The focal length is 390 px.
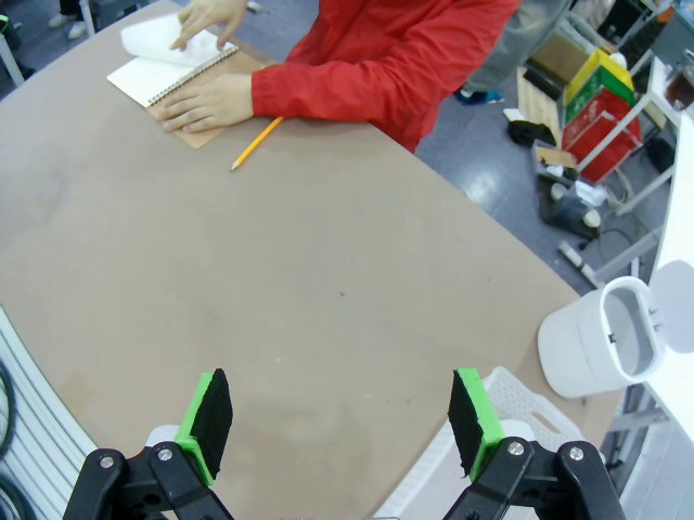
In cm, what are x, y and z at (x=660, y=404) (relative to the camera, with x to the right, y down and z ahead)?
(57.2, 24.6, 52.3)

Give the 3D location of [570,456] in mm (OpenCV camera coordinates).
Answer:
(57, 48, 82)

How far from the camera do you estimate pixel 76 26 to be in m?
1.621

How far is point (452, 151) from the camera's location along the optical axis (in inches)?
71.76

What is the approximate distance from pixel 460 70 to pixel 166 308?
1.772 feet

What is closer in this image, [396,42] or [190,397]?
[190,397]

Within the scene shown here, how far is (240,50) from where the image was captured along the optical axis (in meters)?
0.629

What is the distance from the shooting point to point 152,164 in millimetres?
509

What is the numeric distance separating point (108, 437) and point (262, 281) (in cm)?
27.1

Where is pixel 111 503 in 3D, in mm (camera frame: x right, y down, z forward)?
(-57, 56, 70)

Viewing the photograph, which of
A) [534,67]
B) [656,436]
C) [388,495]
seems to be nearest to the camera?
[388,495]

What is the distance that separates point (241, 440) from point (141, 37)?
72.6 cm

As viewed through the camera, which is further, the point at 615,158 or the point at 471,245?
the point at 615,158

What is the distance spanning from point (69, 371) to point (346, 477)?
35.5 cm

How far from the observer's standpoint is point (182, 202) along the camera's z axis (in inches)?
19.48

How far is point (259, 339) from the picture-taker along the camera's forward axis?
446 millimetres

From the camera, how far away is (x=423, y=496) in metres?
0.402

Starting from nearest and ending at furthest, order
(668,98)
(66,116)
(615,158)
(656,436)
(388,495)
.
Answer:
(388,495)
(66,116)
(668,98)
(656,436)
(615,158)

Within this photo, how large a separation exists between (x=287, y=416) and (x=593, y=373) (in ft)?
1.206

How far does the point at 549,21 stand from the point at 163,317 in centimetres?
193.0

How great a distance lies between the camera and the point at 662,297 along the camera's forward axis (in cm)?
39.0

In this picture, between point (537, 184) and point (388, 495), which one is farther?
point (537, 184)

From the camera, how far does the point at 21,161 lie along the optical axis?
0.470 metres
